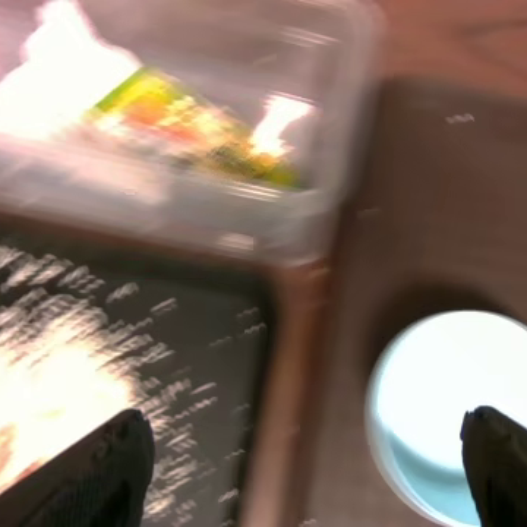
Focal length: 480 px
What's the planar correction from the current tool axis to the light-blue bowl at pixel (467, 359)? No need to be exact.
Shift 11cm right and 12cm down.

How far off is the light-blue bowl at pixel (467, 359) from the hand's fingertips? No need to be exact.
My estimate: 24cm.

